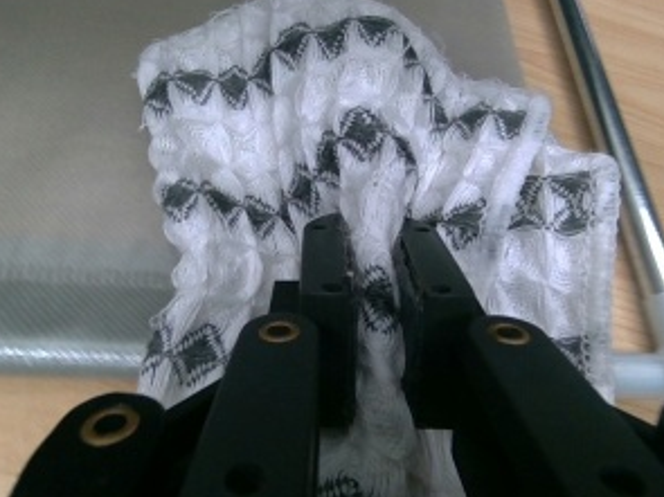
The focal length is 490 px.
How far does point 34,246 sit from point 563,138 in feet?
0.54

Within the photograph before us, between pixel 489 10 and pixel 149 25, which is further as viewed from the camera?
pixel 489 10

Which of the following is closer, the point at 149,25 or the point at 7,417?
the point at 7,417

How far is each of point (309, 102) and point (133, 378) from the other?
0.07m

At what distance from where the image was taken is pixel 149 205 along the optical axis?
5.06 inches

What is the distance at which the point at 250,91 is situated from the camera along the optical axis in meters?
0.10

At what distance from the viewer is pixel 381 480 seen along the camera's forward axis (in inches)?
3.14

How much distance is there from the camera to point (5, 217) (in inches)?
4.73

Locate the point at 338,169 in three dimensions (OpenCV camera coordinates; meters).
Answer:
(0.001, -0.015, 0.094)

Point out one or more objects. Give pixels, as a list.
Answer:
- rack (615, 145)

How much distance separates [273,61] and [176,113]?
0.02m

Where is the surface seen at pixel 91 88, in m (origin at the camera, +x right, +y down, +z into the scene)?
(-0.071, -0.047, 0.142)

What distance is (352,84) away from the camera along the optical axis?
0.10 m

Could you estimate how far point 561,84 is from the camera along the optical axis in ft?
0.59

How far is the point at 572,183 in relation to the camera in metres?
0.10

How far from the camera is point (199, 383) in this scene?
0.288ft

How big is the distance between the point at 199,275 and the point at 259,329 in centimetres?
2.8

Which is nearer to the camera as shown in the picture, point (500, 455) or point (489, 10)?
point (500, 455)
